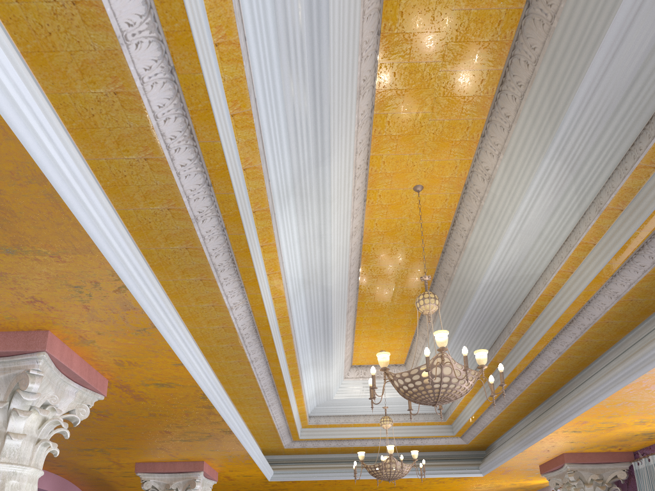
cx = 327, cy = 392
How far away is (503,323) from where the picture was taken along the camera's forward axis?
6.33 metres

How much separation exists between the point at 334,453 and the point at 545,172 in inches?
288

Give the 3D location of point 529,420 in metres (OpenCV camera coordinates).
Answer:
(3.07, 0.42, 8.32)

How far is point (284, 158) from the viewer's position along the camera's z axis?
386cm

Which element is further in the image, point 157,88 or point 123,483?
point 123,483

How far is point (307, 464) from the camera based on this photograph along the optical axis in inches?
424

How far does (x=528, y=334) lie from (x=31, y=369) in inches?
190

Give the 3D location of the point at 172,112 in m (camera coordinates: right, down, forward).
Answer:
(-0.79, -1.43, 2.79)

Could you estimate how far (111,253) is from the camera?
295 centimetres

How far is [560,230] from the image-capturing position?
4652 mm

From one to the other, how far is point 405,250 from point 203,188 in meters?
3.10

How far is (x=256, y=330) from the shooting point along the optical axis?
5397mm

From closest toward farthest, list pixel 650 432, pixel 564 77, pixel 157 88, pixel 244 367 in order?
1. pixel 157 88
2. pixel 564 77
3. pixel 244 367
4. pixel 650 432

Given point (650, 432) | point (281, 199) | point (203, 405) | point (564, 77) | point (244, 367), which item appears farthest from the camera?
point (650, 432)

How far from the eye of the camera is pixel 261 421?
8.33 meters

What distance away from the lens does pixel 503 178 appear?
4483 millimetres

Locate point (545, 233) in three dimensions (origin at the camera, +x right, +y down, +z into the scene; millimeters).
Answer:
(1909, -1396, 4788)

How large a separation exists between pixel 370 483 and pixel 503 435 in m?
2.74

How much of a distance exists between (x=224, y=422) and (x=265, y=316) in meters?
1.61

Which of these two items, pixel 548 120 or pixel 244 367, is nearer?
pixel 548 120

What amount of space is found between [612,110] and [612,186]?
52 centimetres

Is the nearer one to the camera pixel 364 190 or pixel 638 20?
pixel 638 20

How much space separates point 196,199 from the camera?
342cm
